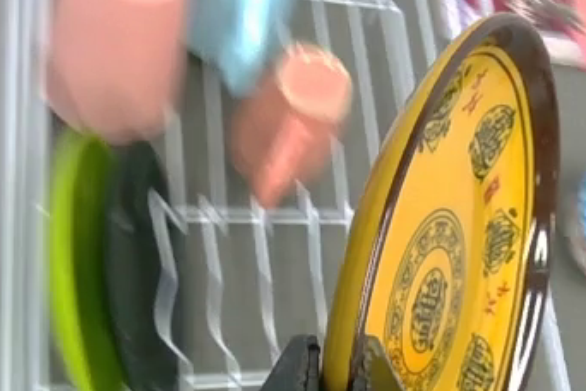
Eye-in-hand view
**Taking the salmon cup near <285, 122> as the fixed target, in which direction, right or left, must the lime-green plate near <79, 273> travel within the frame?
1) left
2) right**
2

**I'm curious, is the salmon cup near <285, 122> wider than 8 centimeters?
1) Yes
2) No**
2

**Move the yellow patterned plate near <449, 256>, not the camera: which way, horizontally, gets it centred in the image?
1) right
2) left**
2

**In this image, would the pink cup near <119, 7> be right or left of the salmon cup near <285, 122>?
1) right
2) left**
2

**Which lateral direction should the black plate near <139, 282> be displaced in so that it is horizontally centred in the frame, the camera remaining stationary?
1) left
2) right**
2

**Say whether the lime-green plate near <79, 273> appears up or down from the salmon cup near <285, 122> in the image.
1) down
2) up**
1

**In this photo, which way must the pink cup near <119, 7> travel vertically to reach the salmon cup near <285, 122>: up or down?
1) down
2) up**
1

